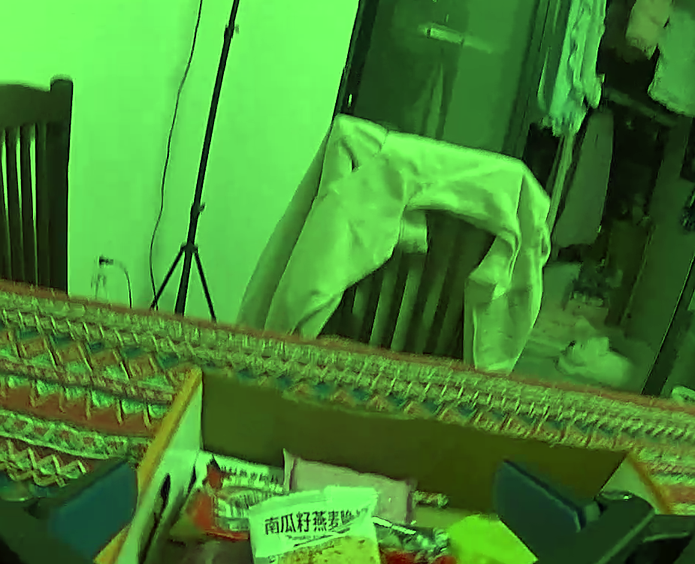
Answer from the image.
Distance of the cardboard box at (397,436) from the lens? Approx. 37.2 centimetres
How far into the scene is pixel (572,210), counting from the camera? Approx. 325.1 centimetres
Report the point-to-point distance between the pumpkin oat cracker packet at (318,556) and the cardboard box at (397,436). Approx. 16.6 centimetres
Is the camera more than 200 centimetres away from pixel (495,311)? No
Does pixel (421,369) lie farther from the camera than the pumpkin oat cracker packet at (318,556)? Yes
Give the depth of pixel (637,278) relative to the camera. Approx. 370.7 centimetres
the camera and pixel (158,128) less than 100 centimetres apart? No
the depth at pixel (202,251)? Approx. 177.7 centimetres
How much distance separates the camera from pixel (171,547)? Approx. 28.7 centimetres
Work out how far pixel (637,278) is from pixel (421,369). Approx. 370.3 centimetres
